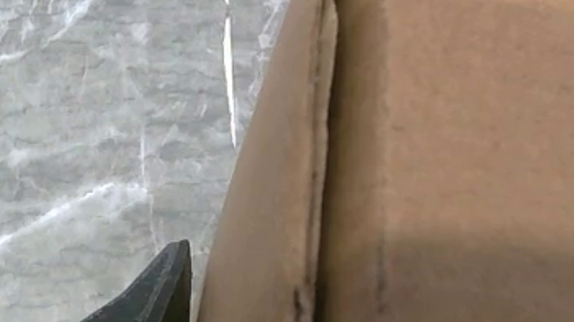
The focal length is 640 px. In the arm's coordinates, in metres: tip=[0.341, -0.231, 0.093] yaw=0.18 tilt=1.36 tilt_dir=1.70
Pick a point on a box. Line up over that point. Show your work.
Box: pixel (501, 180)
Going straight down, the gripper lands at: (217, 261)
Error right in the image ~ 0.011 m
Error up in the image ~ -0.025 m, after correcting for the viewing angle (in raw pixels, the point is above the landing spot)
Image right, in the arm's axes = (cos(yaw), sin(yaw)) = (cos(0.18), sin(0.18)) = (0.984, 0.179)
Image up, in the arm's axes = (-sin(yaw), cos(yaw)) = (-0.179, 0.984)
Move = error right * image right + error up * image up = 0.011 * (0.984, 0.179) + (-0.025) * (-0.179, 0.984) = (0.015, -0.023) m
Goal = tip + move = (0.341, -0.231) + (0.015, -0.023) = (0.356, -0.254) m
Length of the move = sqrt(0.015**2 + (-0.023)**2) = 0.027 m
Lined up already (within 0.02 m)? 0.027 >= 0.02, so no
